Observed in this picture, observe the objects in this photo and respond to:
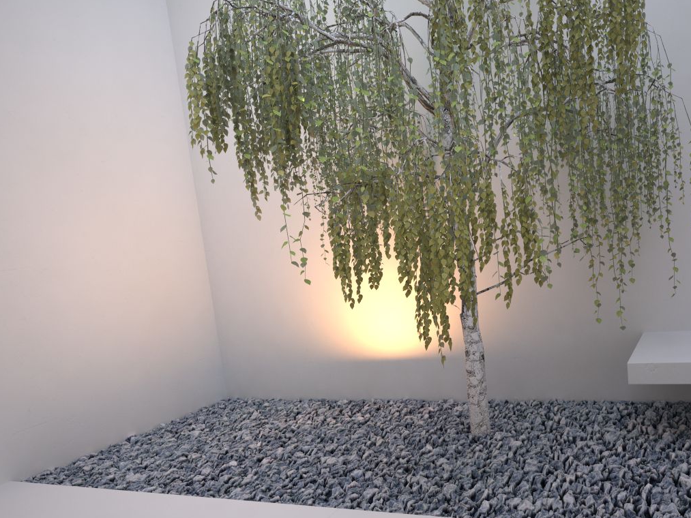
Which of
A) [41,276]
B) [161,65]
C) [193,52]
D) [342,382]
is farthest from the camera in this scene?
[161,65]

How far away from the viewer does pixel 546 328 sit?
3.30m

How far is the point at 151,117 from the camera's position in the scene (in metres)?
4.55

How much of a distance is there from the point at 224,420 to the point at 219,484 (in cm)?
120

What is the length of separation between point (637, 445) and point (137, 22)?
4.24 meters

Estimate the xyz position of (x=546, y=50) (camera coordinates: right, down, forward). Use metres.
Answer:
(0.73, -0.80, 2.13)

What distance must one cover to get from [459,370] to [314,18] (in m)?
2.20

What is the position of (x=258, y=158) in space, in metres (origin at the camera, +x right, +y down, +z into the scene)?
(-0.35, -0.42, 2.63)

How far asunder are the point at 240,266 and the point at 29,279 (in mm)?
1243

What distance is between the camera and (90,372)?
13.2 feet

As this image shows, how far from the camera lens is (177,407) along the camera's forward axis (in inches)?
176

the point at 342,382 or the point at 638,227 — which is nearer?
the point at 638,227

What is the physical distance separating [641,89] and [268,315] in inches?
119

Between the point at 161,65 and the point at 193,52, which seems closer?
the point at 193,52

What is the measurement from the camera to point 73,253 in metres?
4.03

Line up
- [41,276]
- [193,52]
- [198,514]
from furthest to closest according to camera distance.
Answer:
[41,276], [198,514], [193,52]

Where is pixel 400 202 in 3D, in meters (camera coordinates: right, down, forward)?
(0.19, -0.20, 2.08)

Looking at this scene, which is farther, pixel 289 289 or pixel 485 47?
pixel 289 289

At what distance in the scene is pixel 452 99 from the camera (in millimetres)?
1848

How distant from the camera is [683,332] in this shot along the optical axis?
9.13ft

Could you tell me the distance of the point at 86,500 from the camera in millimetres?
3090

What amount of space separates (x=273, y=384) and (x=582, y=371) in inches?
92.7

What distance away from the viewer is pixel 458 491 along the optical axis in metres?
2.39
